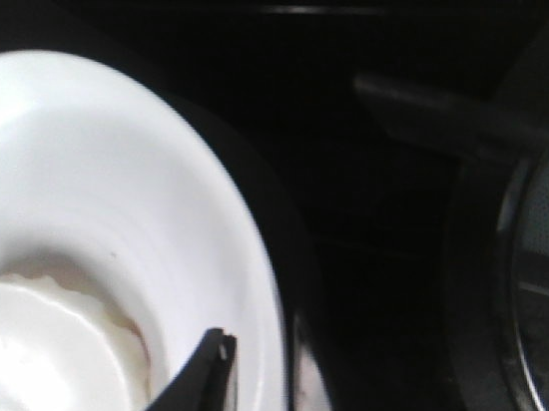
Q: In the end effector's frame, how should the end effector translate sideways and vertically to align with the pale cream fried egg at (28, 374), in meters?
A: 0.084 meters left and 0.040 meters down.
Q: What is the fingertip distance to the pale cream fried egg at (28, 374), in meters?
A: 0.105 meters.
